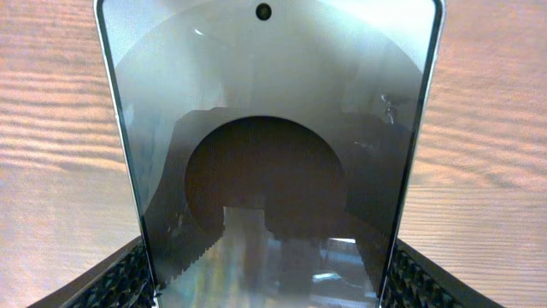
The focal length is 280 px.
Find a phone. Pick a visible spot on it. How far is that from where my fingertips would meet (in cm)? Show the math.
Where the fingertips would meet: pixel (272, 252), depth ≈ 9.5 cm
Phone: pixel (268, 89), depth ≈ 7.1 cm
Ahead = object depth - fingertip depth = 7.1 - 9.5 = -2.4 cm
Right of the fingertips ≈ -0.1 cm
Down from the fingertips ≈ -5.0 cm
Straight-line distance = √(ahead² + right² + down²) = √((-2.4)² + (-0.1)² + (-5.0)²) = 5.5 cm
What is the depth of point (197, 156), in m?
0.077
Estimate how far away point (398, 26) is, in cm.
6.5
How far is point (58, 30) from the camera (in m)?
0.229
